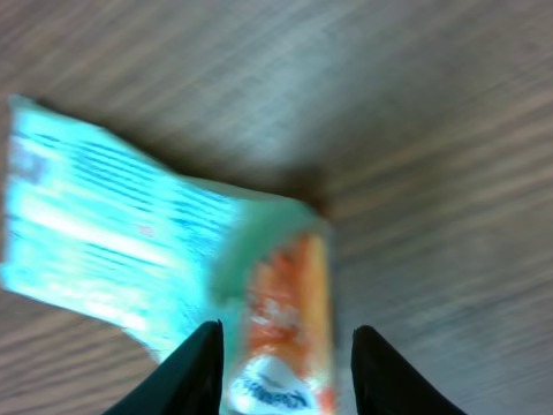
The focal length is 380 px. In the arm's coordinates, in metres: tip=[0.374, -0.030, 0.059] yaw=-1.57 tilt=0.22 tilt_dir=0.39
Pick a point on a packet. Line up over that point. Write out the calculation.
Packet: at (150, 248)
Going straight down, the gripper lands at: (297, 286)
Error right in the picture ≈ -0.065 m
Error up in the picture ≈ 0.002 m
Picture right, in the arm's axes = (cos(yaw), sin(yaw)) = (cos(-1.57), sin(-1.57)) = (0.001, -1.000)
Picture up, in the arm's axes = (-sin(yaw), cos(yaw)) = (1.000, 0.001)
Move = error right * picture right + error up * picture up = -0.065 * (0.001, -1.000) + 0.002 * (1.000, 0.001) = (0.002, 0.065) m
New position = tip + move = (0.374, -0.030) + (0.002, 0.065) = (0.376, 0.035) m
Length of the move = sqrt(0.002^2 + 0.065^2) = 0.065 m
Already lined up (within 0.02 m)? 0.065 >= 0.02, so no
